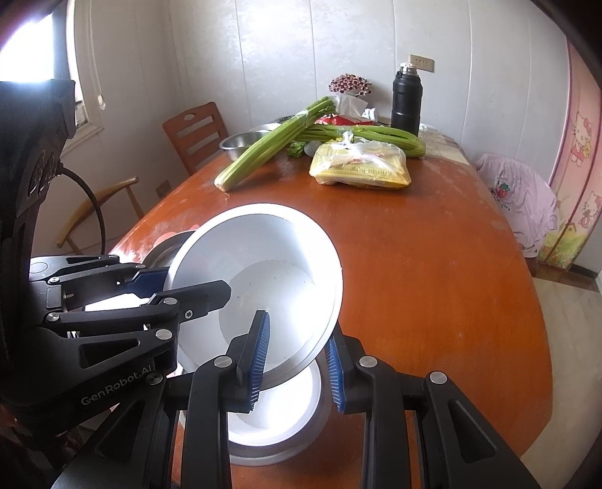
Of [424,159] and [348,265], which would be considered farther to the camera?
[424,159]

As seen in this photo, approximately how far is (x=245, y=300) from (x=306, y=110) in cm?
55.8

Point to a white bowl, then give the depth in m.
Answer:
[263, 240], 0.154 m

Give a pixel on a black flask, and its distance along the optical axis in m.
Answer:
(406, 101), 0.548 m

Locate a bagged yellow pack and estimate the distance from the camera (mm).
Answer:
[361, 165], 437 mm

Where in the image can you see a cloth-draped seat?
(519, 199)

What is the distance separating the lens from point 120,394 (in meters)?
0.050

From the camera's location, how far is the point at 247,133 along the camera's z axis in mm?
627

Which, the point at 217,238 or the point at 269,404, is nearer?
the point at 217,238

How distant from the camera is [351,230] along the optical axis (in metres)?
0.370

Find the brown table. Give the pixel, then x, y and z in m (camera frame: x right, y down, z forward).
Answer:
(414,263), at (0.172, 0.009, 0.311)

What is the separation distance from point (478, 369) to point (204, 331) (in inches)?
11.49

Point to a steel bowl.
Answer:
(237,143)

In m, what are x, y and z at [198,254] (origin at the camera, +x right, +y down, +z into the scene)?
(-0.064, -0.002, 0.141)

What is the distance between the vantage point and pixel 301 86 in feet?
3.127

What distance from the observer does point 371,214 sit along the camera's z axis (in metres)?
0.398

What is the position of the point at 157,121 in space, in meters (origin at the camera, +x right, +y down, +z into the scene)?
(-0.810, -0.792, 1.004)

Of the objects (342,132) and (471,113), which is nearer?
(342,132)

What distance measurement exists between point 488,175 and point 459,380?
1.162 m

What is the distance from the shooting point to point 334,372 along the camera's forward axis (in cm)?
7.9

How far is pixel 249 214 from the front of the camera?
13.9 centimetres

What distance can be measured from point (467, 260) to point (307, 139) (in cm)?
47.9

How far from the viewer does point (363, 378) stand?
72 millimetres
